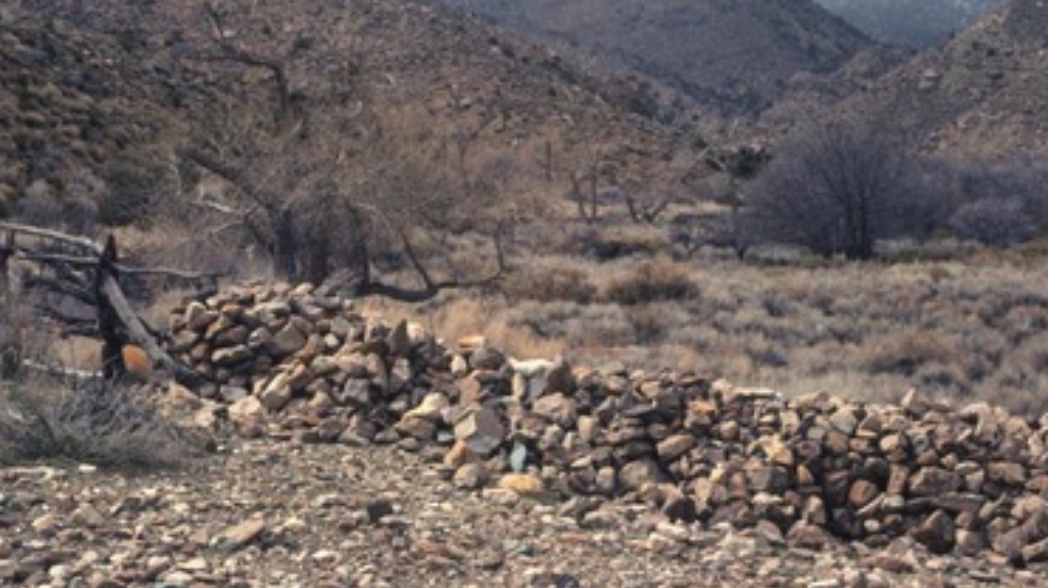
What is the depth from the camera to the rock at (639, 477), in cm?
687.5
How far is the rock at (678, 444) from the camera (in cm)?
705.9
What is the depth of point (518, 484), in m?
6.521
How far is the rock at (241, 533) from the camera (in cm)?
509.2
